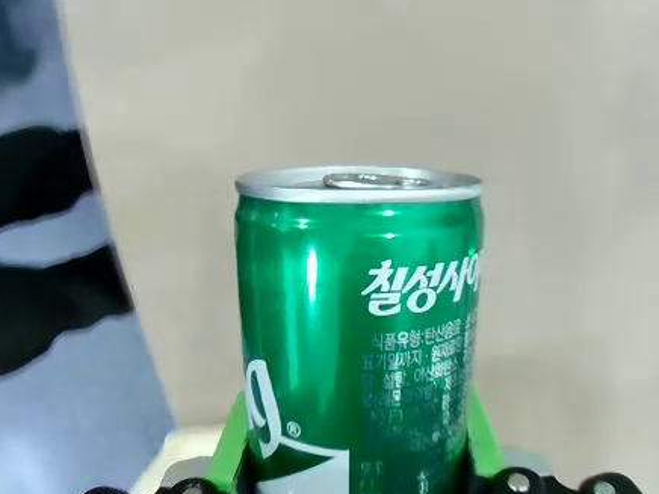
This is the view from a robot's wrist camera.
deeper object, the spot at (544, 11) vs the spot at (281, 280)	The spot at (544, 11)
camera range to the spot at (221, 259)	45.0cm
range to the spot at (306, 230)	9.4cm
